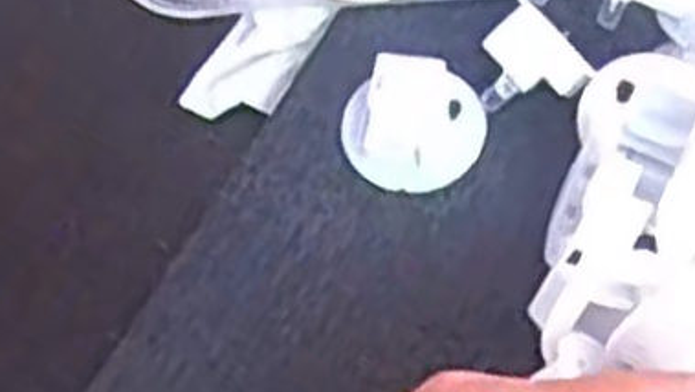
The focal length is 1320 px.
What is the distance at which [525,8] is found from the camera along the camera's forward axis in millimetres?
305

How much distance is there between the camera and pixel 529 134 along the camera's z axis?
0.302m

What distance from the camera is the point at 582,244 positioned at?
10.79 inches

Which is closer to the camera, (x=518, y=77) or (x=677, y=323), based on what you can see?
(x=677, y=323)

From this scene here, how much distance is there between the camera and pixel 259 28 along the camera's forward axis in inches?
13.22

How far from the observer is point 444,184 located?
303 millimetres

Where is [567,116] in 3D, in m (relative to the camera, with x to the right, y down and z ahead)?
(0.051, -0.018, 0.301)

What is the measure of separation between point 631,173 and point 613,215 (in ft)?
0.035

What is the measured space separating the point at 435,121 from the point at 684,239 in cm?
6.5

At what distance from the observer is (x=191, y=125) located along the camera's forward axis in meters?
0.332

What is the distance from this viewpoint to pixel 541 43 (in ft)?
0.998

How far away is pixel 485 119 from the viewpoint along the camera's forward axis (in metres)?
0.303

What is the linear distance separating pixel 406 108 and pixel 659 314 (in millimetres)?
76

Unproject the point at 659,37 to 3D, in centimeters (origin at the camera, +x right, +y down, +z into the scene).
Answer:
(7.4, -3.8, 31.0)

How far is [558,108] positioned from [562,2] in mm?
28

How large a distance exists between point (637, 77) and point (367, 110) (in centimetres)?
6.2

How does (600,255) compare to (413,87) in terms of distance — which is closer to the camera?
(600,255)

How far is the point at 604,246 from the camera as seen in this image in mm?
274

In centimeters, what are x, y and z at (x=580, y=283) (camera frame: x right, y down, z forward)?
(4.8, 1.8, 27.1)
